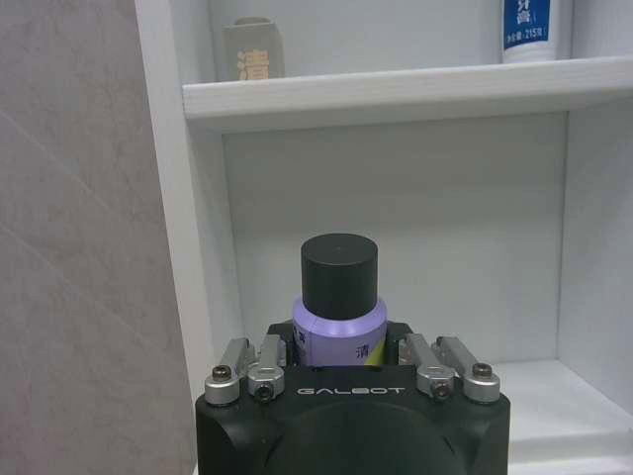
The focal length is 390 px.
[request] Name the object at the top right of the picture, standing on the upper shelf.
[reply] A blue-and-white tube
[request] Between pixel (503,42) and pixel (159,312), which is nearer the lens?
[reply] pixel (503,42)
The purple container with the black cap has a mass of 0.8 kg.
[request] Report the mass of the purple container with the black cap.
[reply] The purple container with the black cap has a mass of 0.8 kg.
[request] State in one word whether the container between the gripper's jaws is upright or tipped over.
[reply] Upright
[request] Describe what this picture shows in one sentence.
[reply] A black robotic gripper is positioned around a purple bottle with a black cap in front of a white shelving unit, with other items on the shelf above.
[request] How much distance separates the camera from the bottle seen at (339,314)?
[reply] roughly 184 mm
